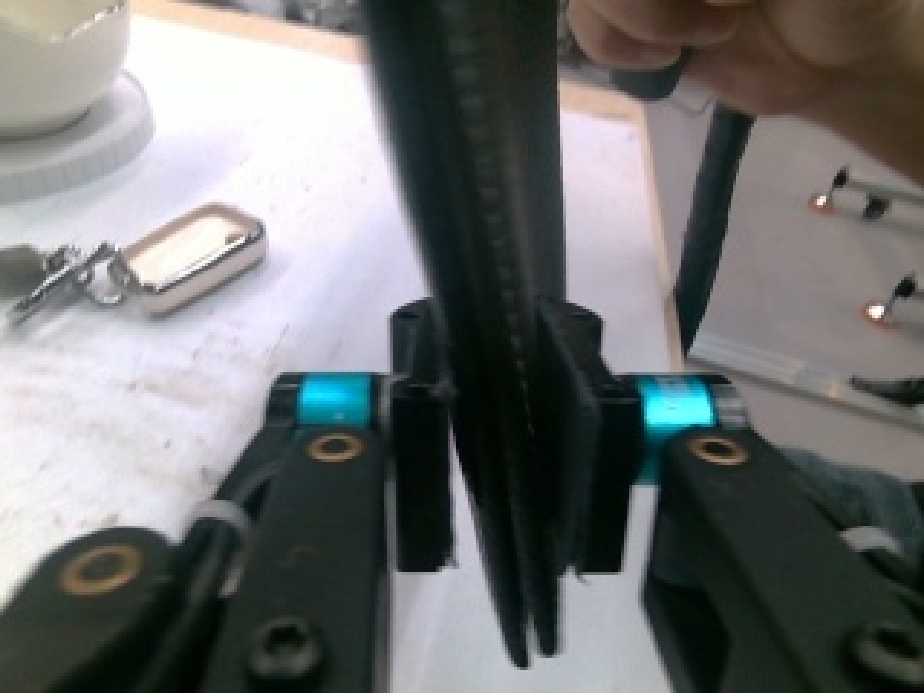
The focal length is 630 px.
Input: Please estimate the real-world length of the silver key fob, taking its longest visible dimension.
Output: Approximately 65 mm.
Input: How far away does the silver key fob sit from the point where this was shot?
Output: Approximately 277 mm.
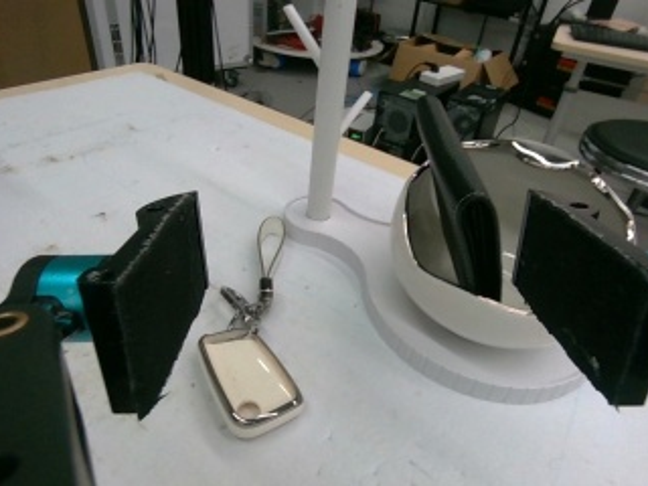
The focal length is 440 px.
Input: How far away does the key fob sit from the point where this was shot?
Output: Approximately 235 mm.
